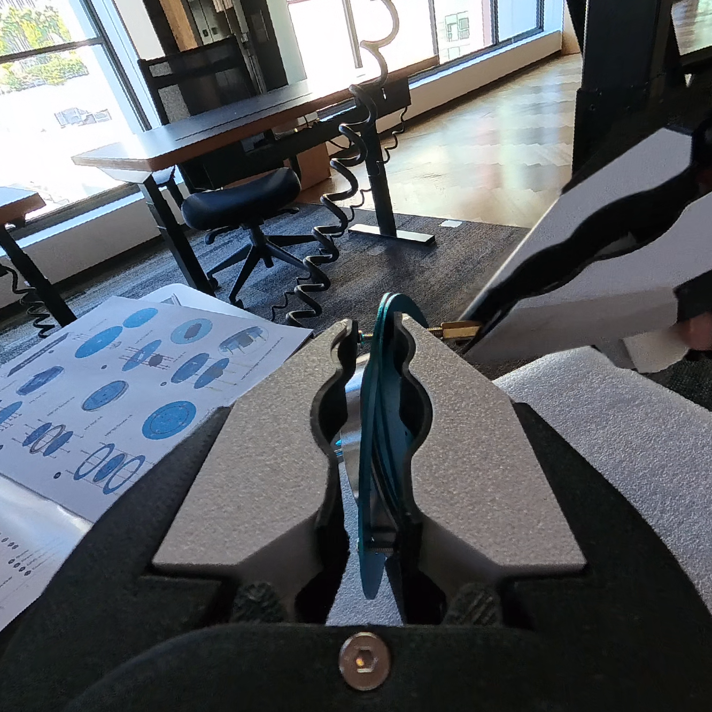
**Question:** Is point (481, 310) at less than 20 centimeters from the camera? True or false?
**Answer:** True

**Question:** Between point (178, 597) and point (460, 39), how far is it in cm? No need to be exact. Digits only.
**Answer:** 620

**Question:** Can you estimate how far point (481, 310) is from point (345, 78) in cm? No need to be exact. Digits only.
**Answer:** 199

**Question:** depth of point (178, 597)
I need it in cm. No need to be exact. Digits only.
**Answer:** 6

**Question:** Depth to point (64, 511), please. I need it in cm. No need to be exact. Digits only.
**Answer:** 28

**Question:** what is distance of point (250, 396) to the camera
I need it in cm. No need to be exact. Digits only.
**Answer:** 10

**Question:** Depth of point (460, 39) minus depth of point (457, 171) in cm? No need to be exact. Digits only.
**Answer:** 197

